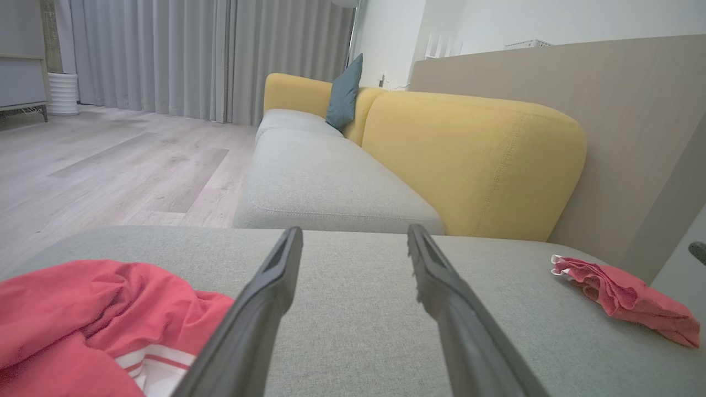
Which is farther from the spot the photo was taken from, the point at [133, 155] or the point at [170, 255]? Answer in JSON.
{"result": "point at [133, 155]"}
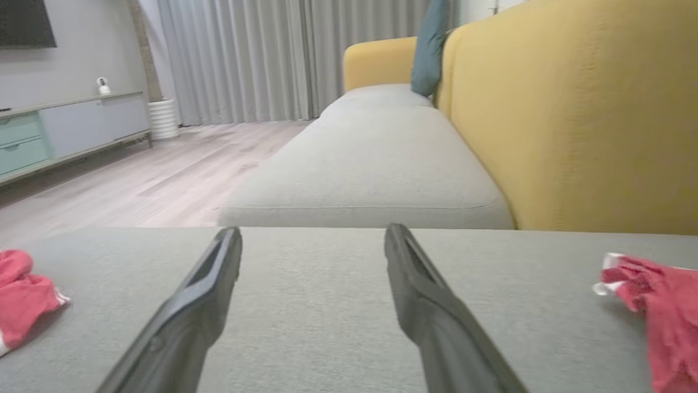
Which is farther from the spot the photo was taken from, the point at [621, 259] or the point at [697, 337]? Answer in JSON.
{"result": "point at [621, 259]"}
